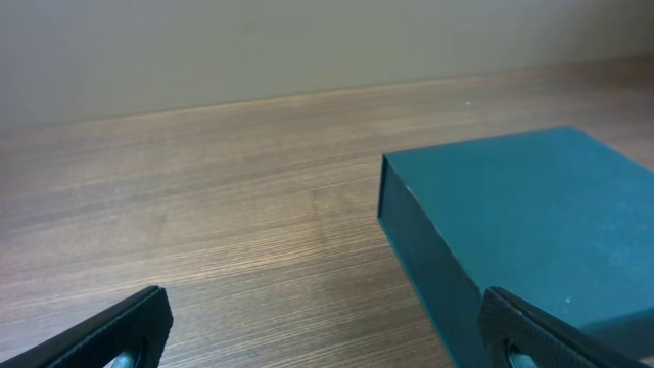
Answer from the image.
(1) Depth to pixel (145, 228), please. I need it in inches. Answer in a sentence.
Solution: It's about 13.7 inches away.
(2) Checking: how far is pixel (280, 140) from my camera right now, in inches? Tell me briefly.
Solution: 19.0 inches, roughly.
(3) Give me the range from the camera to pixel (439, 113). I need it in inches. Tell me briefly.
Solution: Somewhere near 21.2 inches.
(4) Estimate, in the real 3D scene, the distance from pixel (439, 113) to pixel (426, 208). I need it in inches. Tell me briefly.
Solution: roughly 13.5 inches
